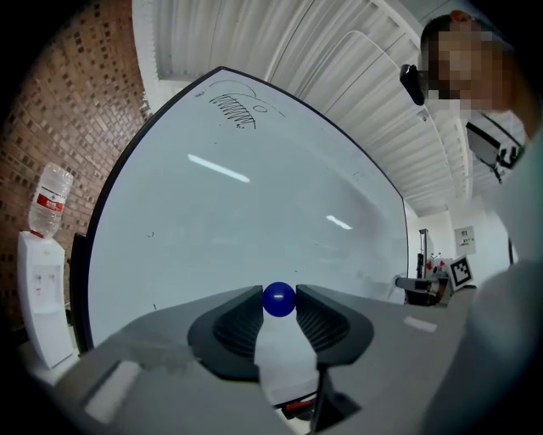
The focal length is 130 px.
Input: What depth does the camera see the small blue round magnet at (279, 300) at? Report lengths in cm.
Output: About 9.6 centimeters
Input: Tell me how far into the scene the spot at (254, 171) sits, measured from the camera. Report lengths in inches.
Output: About 9.4 inches
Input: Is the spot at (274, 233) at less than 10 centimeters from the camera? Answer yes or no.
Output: No
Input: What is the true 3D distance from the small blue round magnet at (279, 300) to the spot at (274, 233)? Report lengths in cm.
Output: About 14.2 centimeters
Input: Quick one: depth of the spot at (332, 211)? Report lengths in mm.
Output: About 305 millimeters
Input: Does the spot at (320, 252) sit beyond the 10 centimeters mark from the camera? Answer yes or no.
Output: Yes
